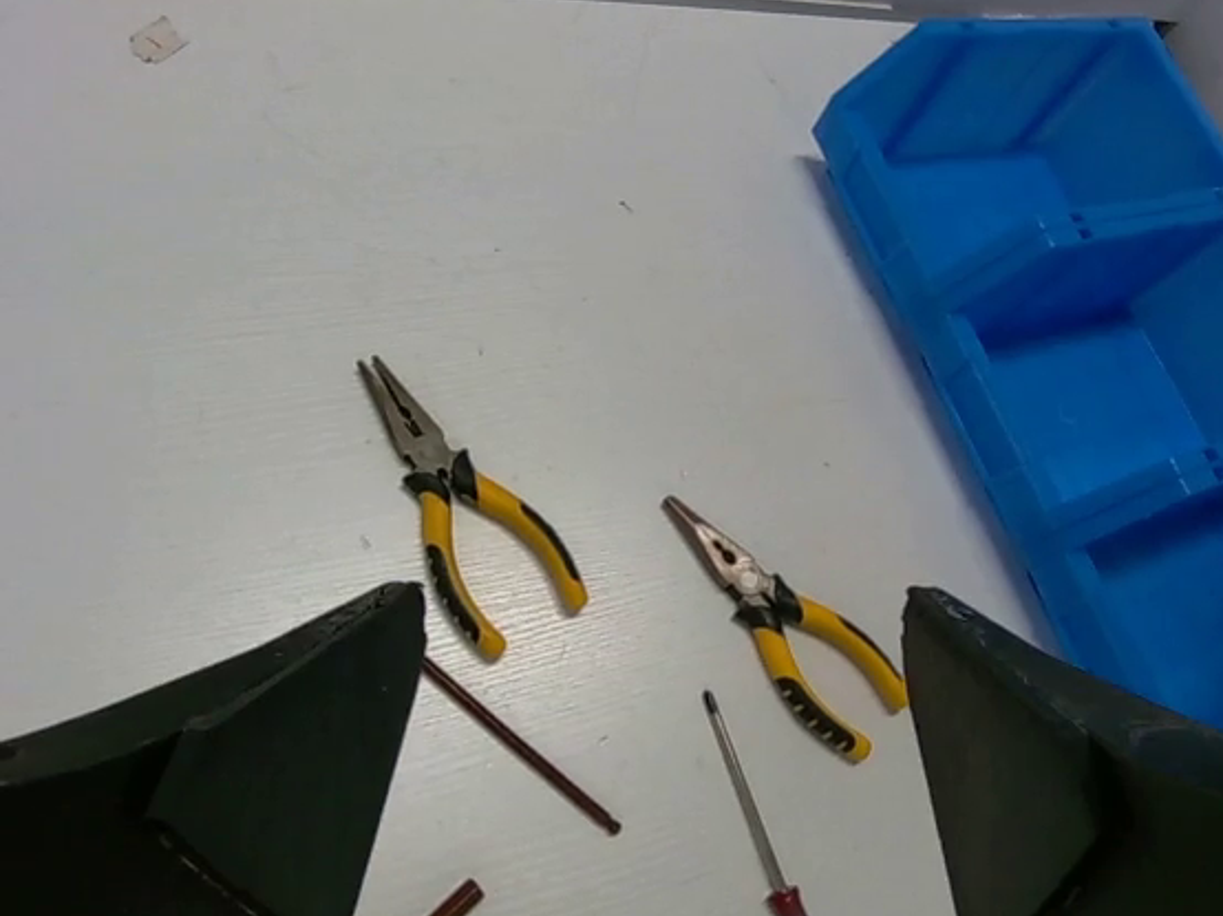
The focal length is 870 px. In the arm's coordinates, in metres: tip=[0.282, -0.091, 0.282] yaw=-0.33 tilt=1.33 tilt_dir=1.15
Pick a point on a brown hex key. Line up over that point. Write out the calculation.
Brown hex key: pixel (458, 906)
Going straight down, the gripper lands at: (470, 783)
Offset right in the picture ≈ -0.001 m
Offset up in the picture ≈ -0.050 m
Picture right, in the arm's axes = (cos(yaw), sin(yaw)) = (cos(-0.33), sin(-0.33)) = (0.946, -0.324)
Picture up, in the arm's axes = (-sin(yaw), cos(yaw)) = (0.324, 0.946)
Move = offset right × picture right + offset up × picture up = -0.001 × (0.946, -0.324) + (-0.050) × (0.324, 0.946) = (-0.017, -0.047) m
Target = tip + move = (0.282, -0.091) + (-0.017, -0.047) = (0.265, -0.138) m
Length of the move = √((-0.017)² + (-0.047)²) = 0.050 m
Lined up to begin with (within 0.02 m)? 0.050 ≥ 0.02, so no
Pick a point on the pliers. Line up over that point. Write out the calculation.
Pliers: pixel (444, 471)
Going straight down, the gripper lands at: (470, 783)
Offset right in the picture ≈ -0.029 m
Offset up in the picture ≈ 0.143 m
Picture right, in the arm's axes = (cos(yaw), sin(yaw)) = (cos(-0.33), sin(-0.33)) = (0.946, -0.324)
Picture up, in the arm's axes = (-sin(yaw), cos(yaw)) = (0.324, 0.946)
Move = offset right × picture right + offset up × picture up = -0.029 × (0.946, -0.324) + 0.143 × (0.324, 0.946) = (0.019, 0.145) m
Target = tip + move = (0.282, -0.091) + (0.019, 0.145) = (0.301, 0.054) m
Length of the move = √(0.019² + 0.145²) = 0.146 m
Lined up to begin with (within 0.02 m)? 0.146 ≥ 0.02, so no
